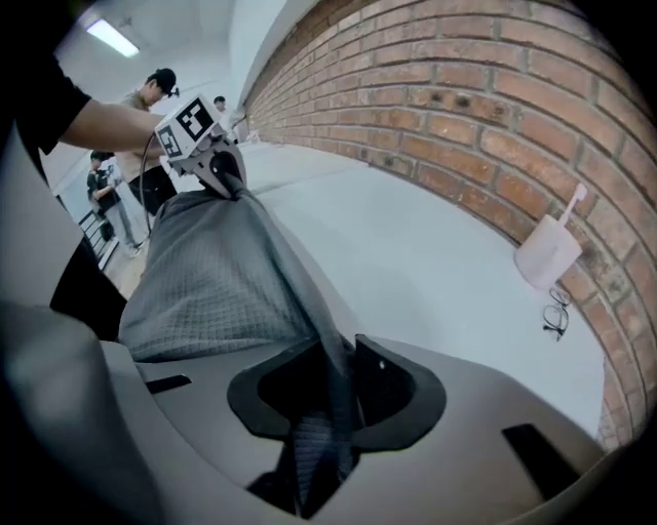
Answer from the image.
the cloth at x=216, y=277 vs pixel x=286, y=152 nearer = The cloth at x=216, y=277.
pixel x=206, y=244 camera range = 172 millimetres.
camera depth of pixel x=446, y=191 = 295 millimetres.
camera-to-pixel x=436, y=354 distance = 120 millimetres.
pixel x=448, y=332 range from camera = 122 millimetres.
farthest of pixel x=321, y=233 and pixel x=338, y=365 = Pixel x=321, y=233.
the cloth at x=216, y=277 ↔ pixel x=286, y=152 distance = 799 millimetres.
